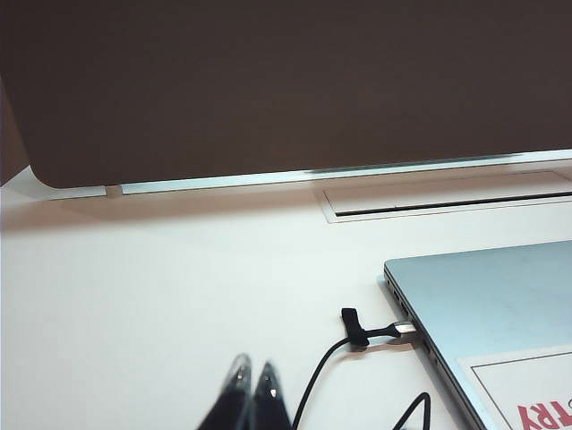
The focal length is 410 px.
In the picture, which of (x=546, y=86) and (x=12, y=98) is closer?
(x=12, y=98)

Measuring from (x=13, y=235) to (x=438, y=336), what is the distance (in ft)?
1.714

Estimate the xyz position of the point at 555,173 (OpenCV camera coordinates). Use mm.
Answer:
(426, -66, 638)

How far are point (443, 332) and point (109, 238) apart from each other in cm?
40.1

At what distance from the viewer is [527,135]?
65.2cm

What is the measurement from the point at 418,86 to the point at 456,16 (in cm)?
9.8

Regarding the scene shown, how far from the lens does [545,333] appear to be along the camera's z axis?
0.299 m

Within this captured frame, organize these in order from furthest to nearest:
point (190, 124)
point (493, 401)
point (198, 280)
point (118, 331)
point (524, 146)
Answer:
1. point (524, 146)
2. point (190, 124)
3. point (198, 280)
4. point (118, 331)
5. point (493, 401)

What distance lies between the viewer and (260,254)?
18.07 inches

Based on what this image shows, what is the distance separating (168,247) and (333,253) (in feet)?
0.637

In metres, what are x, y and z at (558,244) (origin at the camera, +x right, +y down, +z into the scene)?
(0.278, 0.030, 0.411)

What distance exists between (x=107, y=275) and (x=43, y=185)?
354mm

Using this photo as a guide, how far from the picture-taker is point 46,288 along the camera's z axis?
16.59 inches

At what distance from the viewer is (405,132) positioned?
2.054ft

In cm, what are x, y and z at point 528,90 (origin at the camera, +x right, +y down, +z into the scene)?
(36.7, -18.8, 61.1)

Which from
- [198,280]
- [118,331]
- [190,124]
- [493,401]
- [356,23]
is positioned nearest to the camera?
[493,401]

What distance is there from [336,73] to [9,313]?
47.4cm

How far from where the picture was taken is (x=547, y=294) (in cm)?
34.0

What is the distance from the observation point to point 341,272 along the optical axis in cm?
41.9

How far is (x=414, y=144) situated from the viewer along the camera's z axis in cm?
64.0

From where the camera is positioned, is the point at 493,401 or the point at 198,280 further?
the point at 198,280

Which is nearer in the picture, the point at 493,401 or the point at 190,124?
the point at 493,401

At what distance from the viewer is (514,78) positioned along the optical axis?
598 millimetres
